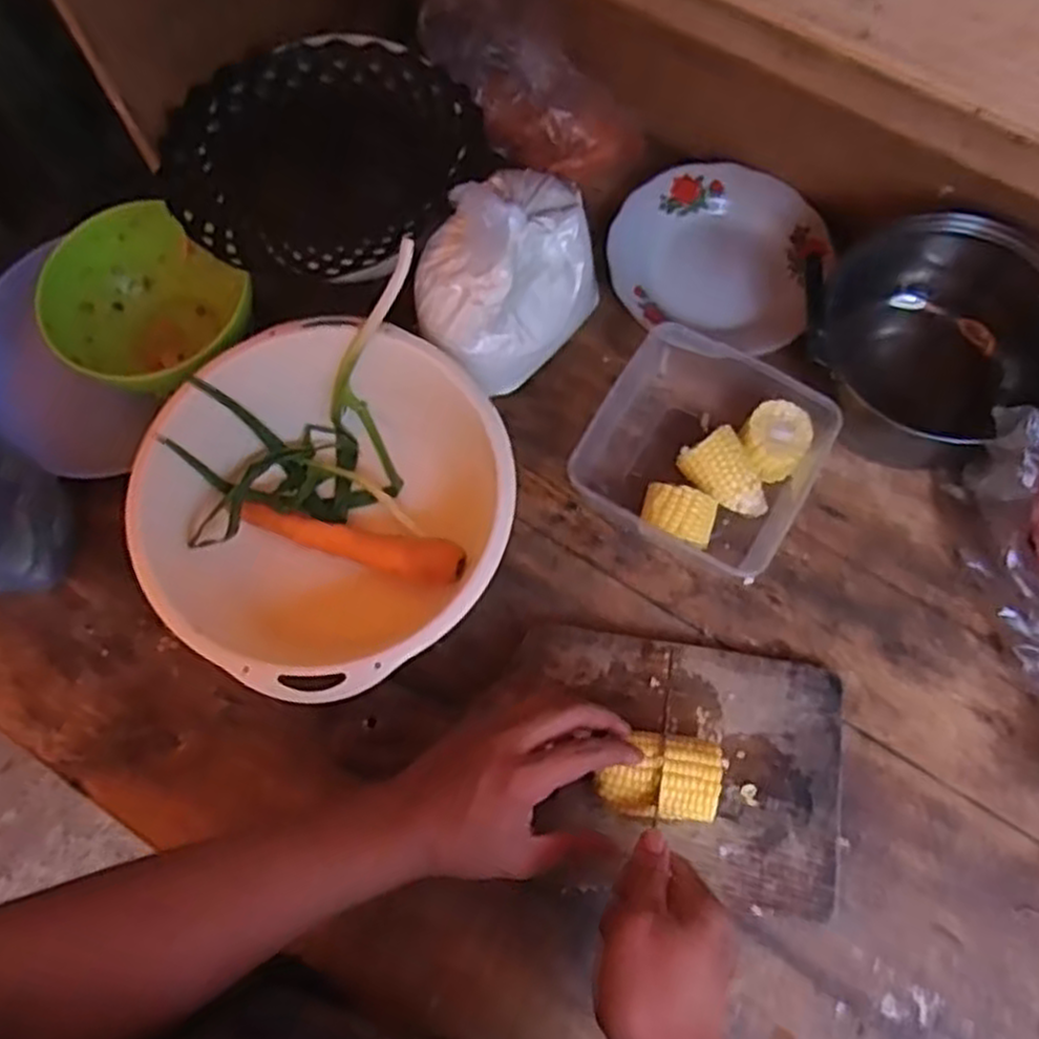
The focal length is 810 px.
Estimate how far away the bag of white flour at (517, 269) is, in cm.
59.7
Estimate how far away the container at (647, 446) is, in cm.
61.6
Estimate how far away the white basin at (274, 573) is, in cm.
57.2
